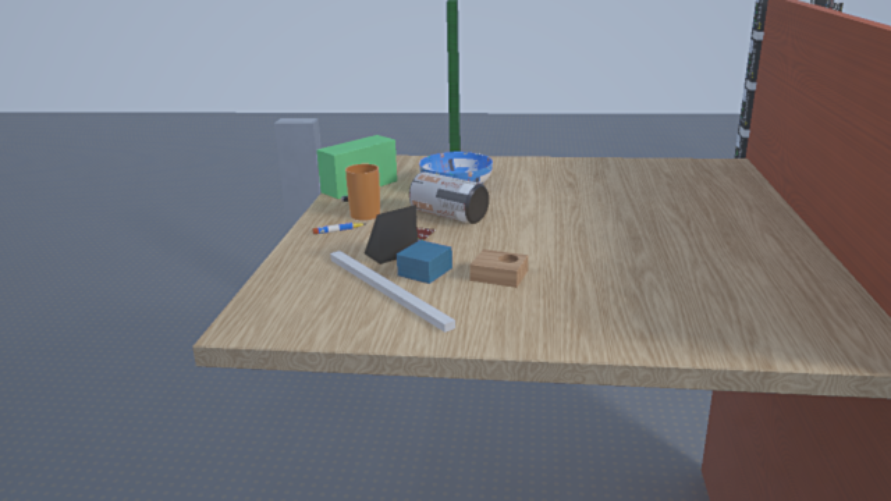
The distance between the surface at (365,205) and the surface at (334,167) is 13.0 centimetres.
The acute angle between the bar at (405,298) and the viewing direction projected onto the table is 37°.
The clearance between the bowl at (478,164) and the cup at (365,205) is 10.8 centimetres.
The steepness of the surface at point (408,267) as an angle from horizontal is 90°.
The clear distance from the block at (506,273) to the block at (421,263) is 3.7 centimetres.
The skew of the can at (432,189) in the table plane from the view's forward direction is 52°.
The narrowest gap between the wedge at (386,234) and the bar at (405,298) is 3.1 centimetres.
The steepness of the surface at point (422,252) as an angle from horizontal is 1°.
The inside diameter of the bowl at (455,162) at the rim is 13.1 centimetres.
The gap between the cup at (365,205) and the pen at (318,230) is 2.9 centimetres.
